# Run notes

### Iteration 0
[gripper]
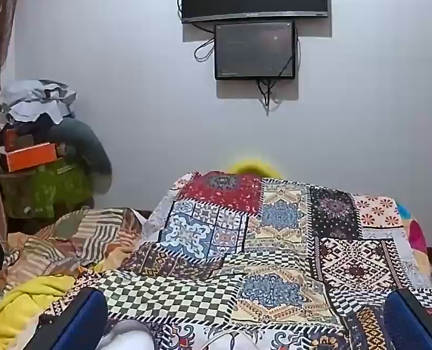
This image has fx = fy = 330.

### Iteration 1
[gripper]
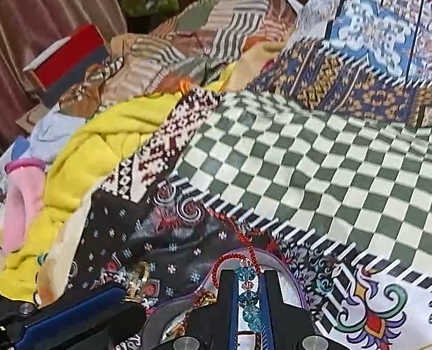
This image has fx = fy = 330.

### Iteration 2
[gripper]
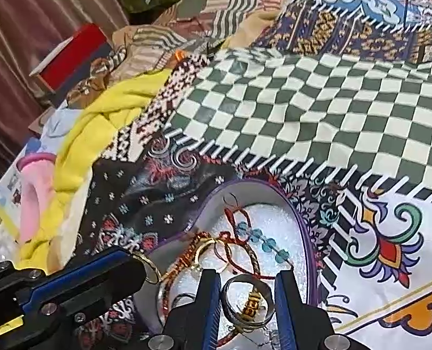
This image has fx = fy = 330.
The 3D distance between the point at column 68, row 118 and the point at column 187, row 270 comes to 65 centimetres.
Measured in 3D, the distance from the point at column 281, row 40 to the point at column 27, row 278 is 37 centimetres.
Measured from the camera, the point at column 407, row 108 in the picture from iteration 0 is 142 centimetres away.
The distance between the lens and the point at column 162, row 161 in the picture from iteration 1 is 31 centimetres.
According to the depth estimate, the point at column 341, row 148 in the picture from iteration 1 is 25 centimetres from the camera.
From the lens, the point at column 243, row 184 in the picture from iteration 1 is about 25 centimetres away.
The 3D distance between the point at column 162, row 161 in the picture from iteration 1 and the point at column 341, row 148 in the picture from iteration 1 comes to 16 centimetres.
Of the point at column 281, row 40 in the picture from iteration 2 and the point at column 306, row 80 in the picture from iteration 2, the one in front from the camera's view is the point at column 306, row 80 in the picture from iteration 2.
